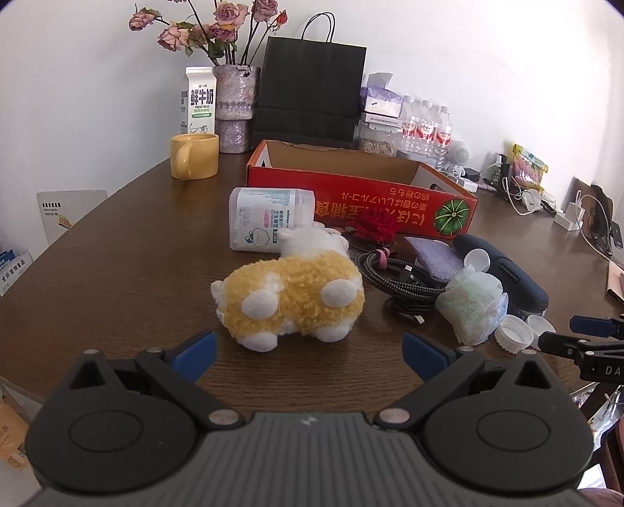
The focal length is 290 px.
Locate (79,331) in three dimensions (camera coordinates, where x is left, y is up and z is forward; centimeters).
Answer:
(18.6, -5.7, 17.5)

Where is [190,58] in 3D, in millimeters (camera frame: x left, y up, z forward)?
(350, 589, 648)

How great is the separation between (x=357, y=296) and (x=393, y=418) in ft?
0.433

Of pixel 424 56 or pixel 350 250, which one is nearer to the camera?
pixel 350 250

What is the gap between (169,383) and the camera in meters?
0.071

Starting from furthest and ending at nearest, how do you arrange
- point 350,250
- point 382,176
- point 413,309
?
1. point 382,176
2. point 350,250
3. point 413,309

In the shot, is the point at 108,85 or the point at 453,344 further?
the point at 108,85

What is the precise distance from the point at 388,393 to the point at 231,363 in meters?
0.107

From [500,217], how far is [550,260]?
192 millimetres

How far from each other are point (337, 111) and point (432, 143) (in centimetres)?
31.7

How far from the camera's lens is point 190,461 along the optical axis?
0.042 metres

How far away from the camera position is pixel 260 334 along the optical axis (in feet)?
0.594

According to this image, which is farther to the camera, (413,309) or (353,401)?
(413,309)

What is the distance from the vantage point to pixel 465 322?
20.3cm

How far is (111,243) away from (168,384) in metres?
0.296

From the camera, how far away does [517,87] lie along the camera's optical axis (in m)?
0.692

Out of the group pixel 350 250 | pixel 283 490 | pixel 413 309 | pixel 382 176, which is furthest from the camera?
pixel 382 176

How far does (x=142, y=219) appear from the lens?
344mm

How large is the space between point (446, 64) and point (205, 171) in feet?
2.550

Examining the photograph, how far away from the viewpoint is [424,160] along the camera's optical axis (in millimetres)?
712

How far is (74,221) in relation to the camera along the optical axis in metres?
0.876

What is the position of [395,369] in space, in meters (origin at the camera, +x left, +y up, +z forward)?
(-0.061, -0.079, 0.194)

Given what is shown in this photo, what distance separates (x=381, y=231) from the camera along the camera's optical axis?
32.0 centimetres
